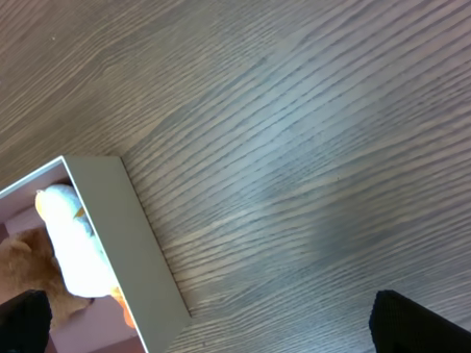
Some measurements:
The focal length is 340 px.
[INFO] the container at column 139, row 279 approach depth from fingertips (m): 0.168
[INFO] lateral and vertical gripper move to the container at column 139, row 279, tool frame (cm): left by 6.0; down by 13.1
